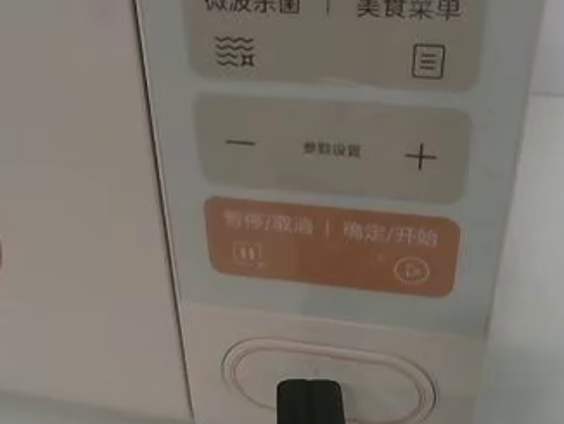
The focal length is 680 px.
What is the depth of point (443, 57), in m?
0.13
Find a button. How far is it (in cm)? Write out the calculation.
Location: (388, 391)
Edge pixels: (223, 366), (435, 398)
Size in the image = √((435 - 223)² + (398 - 366)²) = 214 px
True size ≈ 5.8 cm
Depth = focal length · true size / size in the image = 680 · 5.8 / 214 = 18.4 cm
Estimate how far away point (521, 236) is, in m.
0.31
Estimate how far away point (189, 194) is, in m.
0.16
